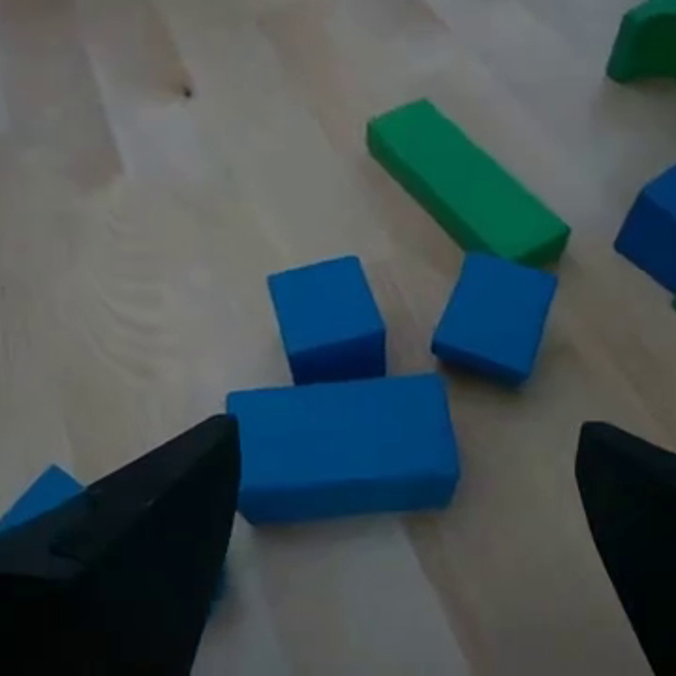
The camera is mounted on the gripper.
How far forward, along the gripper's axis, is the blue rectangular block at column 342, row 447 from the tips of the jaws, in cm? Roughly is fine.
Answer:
4 cm
